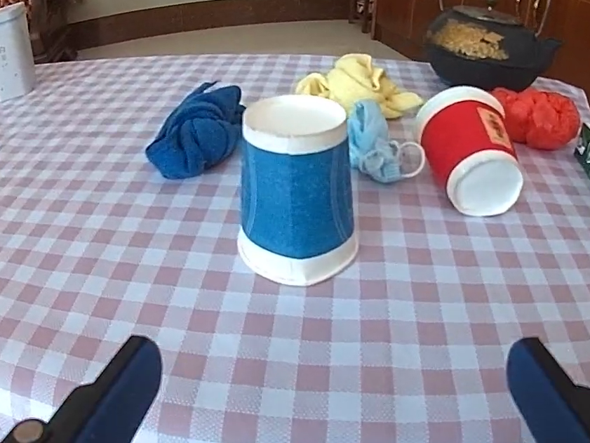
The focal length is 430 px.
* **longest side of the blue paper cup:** 101 millimetres
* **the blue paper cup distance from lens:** 202 millimetres
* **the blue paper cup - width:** 56 millimetres
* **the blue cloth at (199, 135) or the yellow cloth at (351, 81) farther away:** The yellow cloth
